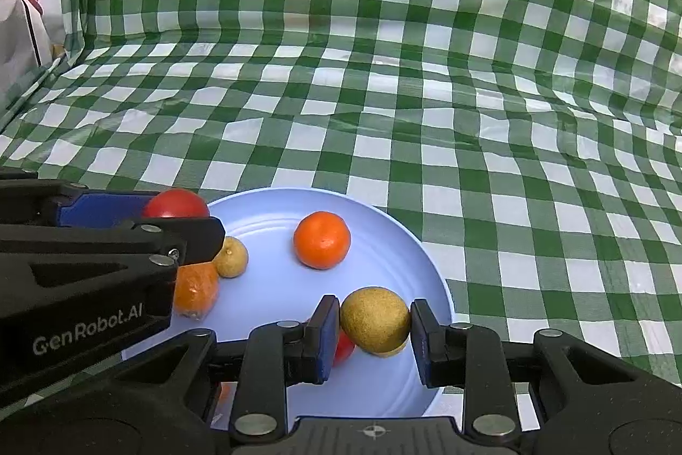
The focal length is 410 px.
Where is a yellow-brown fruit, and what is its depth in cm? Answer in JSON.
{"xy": [375, 319], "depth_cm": 13.4}
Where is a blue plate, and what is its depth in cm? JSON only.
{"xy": [406, 261], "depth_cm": 26.6}
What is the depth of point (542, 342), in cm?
8.7
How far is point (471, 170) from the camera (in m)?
0.359
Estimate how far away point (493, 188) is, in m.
0.346
